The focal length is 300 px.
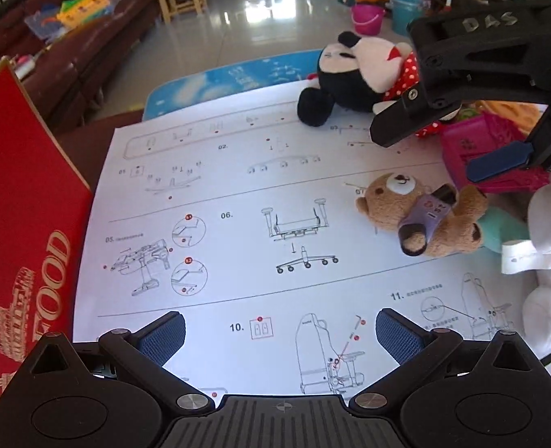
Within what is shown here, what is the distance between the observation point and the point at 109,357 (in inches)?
2.98

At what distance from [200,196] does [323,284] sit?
0.465 ft

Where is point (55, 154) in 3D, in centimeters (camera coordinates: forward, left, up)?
(24.5, 22.4, 7.4)

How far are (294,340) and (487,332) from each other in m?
0.152

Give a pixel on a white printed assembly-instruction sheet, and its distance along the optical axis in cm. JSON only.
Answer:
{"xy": [228, 223], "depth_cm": 26.2}

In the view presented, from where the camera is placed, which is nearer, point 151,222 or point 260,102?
point 151,222

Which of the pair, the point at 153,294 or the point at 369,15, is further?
the point at 369,15

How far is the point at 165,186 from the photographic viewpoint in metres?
0.295

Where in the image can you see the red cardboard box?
(5, 191)

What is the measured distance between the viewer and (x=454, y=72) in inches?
3.44

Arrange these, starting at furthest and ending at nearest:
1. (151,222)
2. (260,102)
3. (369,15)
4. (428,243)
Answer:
(369,15) > (260,102) > (151,222) > (428,243)

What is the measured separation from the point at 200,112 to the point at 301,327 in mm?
286

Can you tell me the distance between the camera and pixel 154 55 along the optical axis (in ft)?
5.203

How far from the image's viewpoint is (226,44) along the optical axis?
1.528 meters

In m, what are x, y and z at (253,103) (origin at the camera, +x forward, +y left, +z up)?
(0.356, 0.028, 0.150)

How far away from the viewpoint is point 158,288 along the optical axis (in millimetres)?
235

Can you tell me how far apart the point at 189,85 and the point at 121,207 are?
0.744 feet

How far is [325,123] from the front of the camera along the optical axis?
32.1 cm

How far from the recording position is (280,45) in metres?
1.449
